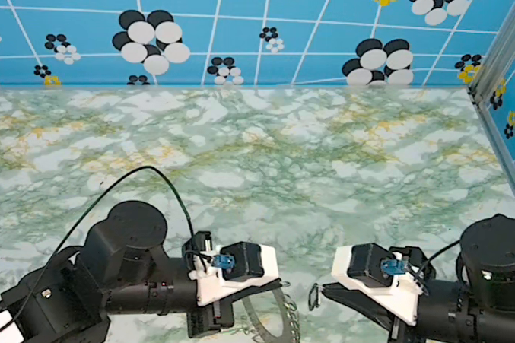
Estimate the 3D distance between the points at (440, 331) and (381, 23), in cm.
76.8
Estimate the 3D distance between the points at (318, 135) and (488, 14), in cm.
40.9
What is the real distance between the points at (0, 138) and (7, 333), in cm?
71.5
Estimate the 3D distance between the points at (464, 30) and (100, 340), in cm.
98.1
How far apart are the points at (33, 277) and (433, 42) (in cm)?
98.1
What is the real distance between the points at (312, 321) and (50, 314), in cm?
53.2
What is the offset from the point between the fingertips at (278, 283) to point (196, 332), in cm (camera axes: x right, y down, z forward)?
-9.2, 4.0, -4.2
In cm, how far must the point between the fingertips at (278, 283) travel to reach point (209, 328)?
11.2
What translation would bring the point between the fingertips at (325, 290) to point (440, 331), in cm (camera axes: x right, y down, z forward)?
7.7, 0.9, -10.2
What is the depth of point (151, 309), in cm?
55.6
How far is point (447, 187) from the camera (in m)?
1.062
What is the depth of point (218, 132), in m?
1.149
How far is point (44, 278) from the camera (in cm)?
52.4
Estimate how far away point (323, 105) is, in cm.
119.4
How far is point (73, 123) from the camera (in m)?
1.166
